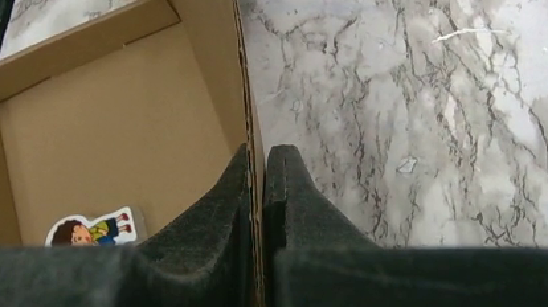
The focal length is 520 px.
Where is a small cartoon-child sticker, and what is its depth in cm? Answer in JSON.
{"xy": [111, 229], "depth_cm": 27.1}
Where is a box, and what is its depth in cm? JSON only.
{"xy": [126, 110], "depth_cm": 30.9}
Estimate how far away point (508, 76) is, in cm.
27.7
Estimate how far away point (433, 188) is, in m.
0.266
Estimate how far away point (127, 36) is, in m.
0.318
